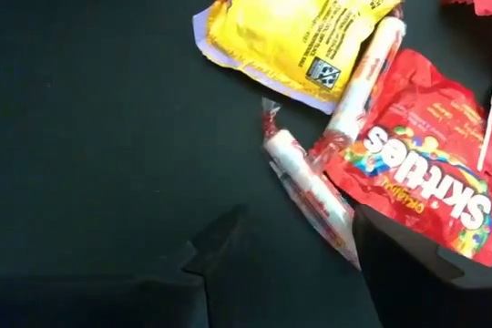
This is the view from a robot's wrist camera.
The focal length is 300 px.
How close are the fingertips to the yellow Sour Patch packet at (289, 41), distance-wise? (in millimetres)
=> 70 mm
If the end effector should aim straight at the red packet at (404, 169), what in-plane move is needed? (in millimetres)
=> right: 39 mm and up: 13 mm
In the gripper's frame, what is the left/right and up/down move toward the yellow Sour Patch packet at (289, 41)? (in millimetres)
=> left: 7 mm and up: 61 mm
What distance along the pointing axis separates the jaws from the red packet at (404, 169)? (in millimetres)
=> 12 mm
